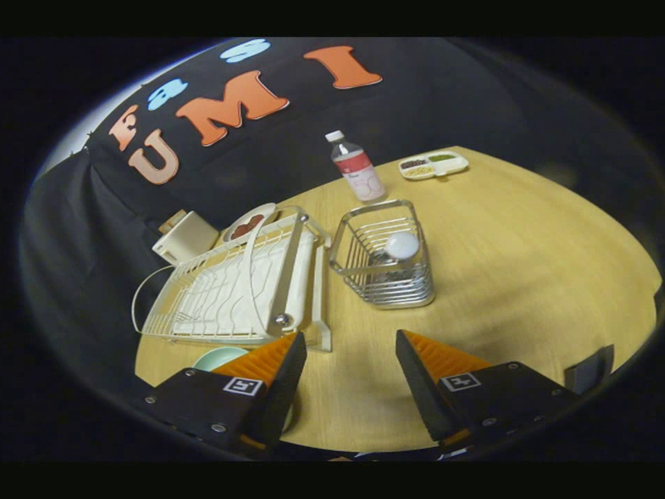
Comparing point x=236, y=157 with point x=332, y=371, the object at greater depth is point x=236, y=157.
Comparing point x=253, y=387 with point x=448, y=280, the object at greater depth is point x=448, y=280.
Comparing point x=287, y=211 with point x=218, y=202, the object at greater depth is point x=218, y=202.
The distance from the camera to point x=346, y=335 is 0.246 meters.
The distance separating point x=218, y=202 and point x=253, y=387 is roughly 0.843 meters.
